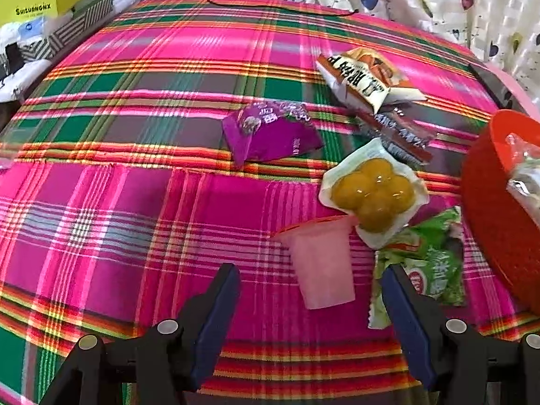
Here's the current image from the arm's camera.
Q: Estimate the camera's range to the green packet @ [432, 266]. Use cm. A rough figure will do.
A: ~14 cm
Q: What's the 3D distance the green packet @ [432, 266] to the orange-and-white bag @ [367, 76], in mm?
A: ~160 mm
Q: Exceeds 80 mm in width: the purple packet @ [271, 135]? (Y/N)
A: N
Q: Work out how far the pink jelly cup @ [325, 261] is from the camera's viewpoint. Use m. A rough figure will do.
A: ~0.14 m
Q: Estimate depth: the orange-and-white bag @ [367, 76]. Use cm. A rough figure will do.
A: ~22 cm
